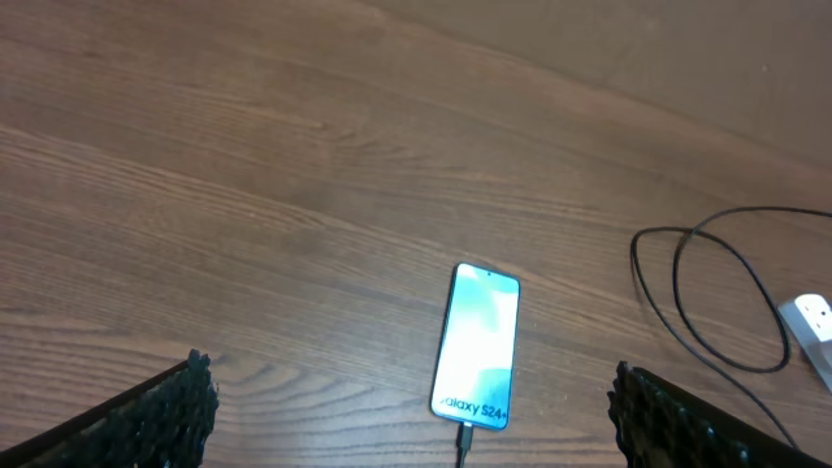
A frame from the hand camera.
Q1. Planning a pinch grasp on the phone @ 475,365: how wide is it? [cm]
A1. 7.4cm

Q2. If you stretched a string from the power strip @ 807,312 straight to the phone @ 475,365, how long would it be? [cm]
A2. 46.0cm

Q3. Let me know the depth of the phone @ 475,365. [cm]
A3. 41.0cm

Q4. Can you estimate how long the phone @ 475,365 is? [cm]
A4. 15.5cm

